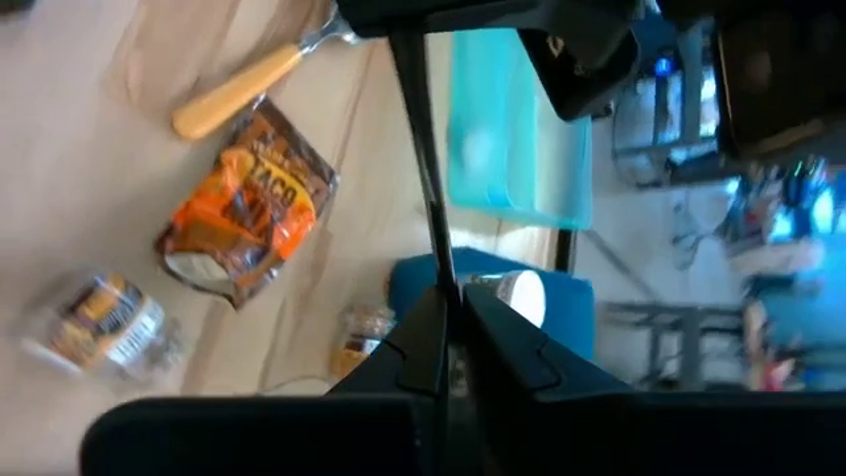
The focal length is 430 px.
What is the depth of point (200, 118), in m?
0.234
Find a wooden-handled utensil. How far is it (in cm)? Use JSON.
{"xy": [201, 117], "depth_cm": 23.5}
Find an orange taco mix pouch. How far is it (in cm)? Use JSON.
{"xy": [247, 216], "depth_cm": 23.6}
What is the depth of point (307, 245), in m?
0.288
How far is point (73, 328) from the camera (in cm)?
16.3
